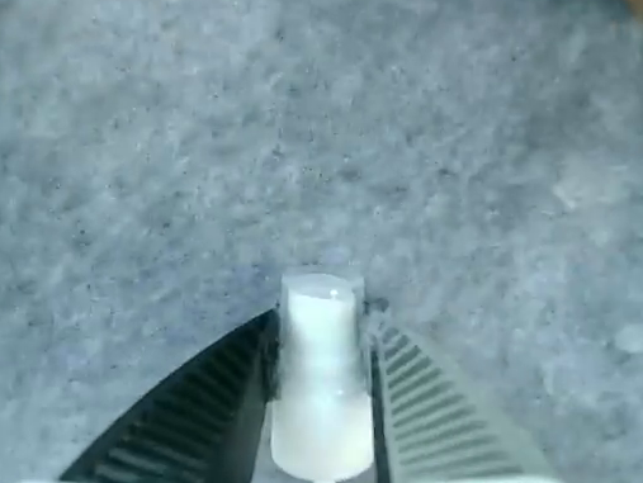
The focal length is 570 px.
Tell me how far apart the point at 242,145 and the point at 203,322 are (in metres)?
0.041

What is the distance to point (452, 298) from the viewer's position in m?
0.120

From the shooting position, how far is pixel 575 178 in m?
0.111

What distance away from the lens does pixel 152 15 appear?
0.108 m

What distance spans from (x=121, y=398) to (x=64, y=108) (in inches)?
2.67

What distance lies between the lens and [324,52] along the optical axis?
10.7 centimetres

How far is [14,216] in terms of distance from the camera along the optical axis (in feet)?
0.403

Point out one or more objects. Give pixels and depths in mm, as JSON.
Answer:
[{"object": "grey carpet-like table cover", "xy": [151, 131], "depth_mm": 115}]

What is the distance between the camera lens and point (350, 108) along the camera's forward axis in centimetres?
11.0

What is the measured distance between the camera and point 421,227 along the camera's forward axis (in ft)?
0.381

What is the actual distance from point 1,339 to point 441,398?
102mm

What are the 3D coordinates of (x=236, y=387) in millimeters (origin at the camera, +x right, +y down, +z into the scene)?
(-16, 27, 104)

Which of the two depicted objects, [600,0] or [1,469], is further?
[1,469]

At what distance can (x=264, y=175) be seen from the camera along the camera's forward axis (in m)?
0.116

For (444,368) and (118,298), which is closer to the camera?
(444,368)

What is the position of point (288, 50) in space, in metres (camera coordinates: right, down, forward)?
(-0.006, -0.036, 0.108)

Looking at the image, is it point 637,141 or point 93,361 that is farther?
point 93,361

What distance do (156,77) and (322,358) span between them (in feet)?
0.214
